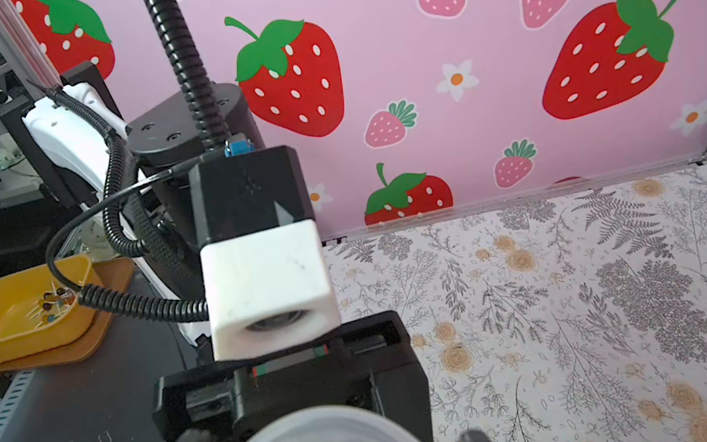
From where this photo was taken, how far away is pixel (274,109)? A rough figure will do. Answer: approx. 72 centimetres
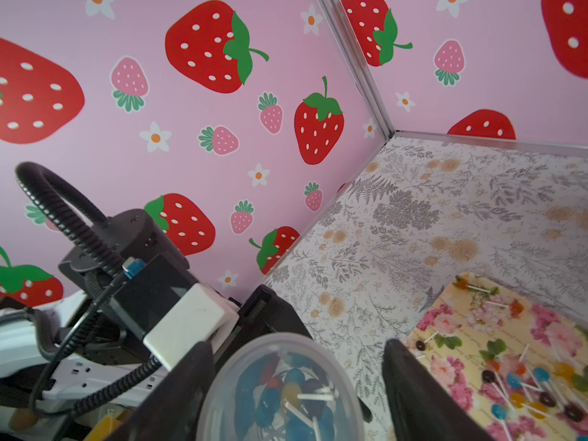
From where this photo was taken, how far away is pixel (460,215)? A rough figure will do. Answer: approx. 49 centimetres
